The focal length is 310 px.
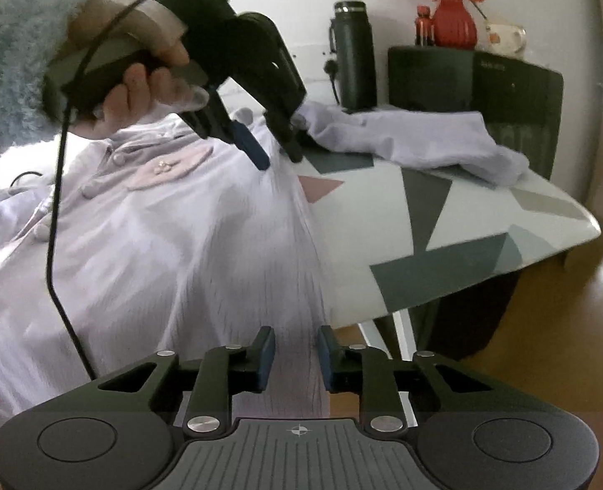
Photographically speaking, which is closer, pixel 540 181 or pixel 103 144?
pixel 540 181

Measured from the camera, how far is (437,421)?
2.08 inches

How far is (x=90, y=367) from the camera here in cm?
14.6

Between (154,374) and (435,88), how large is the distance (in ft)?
1.976

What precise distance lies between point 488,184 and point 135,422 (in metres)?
0.328

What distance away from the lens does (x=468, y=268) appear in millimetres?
182

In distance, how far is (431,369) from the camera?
0.076 m

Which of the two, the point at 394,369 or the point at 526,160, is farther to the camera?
the point at 526,160

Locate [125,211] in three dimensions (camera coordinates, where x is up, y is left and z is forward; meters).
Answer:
(0.035, 0.177, 0.280)

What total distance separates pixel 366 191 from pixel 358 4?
495mm

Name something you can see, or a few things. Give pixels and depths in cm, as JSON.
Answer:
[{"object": "dark flask", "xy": [354, 57], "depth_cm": 55.2}]

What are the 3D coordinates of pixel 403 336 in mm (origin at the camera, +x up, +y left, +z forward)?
(-212, -238, 684)

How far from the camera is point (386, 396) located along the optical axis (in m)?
0.065

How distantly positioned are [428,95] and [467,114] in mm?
244

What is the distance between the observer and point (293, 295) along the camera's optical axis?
0.175 m

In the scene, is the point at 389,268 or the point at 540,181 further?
the point at 540,181

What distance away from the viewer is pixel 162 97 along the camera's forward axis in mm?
168

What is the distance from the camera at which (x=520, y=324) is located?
89.7 cm
